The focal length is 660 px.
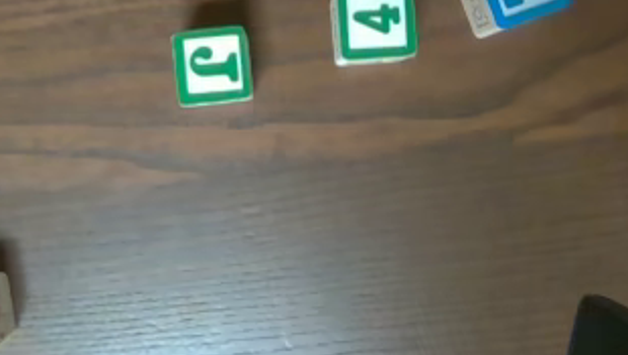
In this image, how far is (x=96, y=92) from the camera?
0.29 m

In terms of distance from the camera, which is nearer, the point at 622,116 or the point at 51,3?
the point at 51,3

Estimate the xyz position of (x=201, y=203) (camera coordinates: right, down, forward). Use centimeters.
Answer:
(-5.2, 1.2, 29.8)

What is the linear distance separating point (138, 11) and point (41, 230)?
0.11 m

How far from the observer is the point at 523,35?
11.77 inches

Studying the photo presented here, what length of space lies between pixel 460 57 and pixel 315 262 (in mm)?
111

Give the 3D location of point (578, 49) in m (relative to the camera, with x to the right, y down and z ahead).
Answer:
(0.113, -0.056, 0.301)

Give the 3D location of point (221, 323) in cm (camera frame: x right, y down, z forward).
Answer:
(-4.3, 6.7, 30.4)

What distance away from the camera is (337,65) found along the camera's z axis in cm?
29.5

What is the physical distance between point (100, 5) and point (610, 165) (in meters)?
0.24

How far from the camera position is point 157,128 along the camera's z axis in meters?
0.29

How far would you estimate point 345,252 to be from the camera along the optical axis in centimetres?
30.4

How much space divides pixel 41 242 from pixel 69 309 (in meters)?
0.03

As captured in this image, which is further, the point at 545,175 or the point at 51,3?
the point at 545,175

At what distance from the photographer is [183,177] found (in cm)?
29.6

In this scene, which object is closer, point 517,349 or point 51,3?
point 51,3

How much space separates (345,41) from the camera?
0.27m

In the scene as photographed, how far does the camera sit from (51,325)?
29.9 cm

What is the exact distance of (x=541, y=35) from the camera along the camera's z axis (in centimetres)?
30.0

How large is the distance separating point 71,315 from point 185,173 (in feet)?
0.28

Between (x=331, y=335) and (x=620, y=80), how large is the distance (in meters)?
0.17
